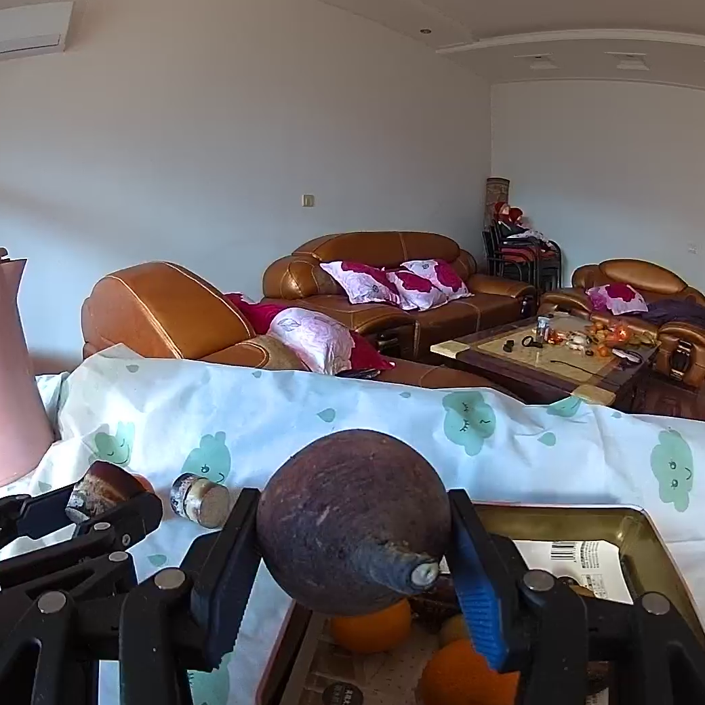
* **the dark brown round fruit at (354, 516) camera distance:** 8.9 cm.
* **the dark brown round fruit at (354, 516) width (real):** 4.7 cm.
